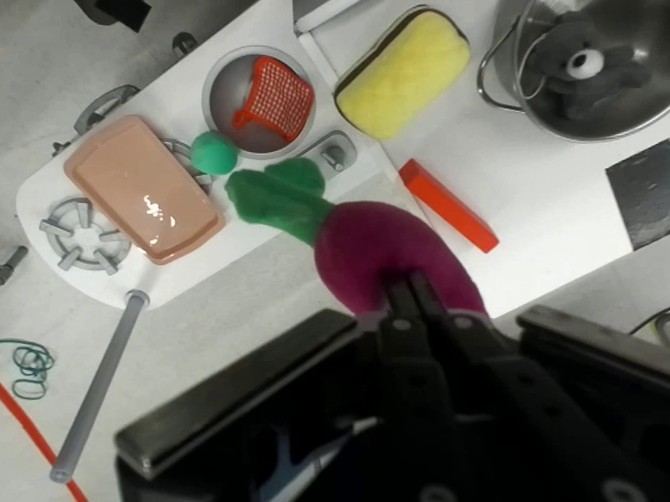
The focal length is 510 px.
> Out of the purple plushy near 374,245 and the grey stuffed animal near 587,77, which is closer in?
purple plushy
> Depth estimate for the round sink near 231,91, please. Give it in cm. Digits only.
73.1
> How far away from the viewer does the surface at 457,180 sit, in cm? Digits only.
40.0
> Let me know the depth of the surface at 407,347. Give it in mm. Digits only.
110
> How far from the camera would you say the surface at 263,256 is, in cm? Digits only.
139.6
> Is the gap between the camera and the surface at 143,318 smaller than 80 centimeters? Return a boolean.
false
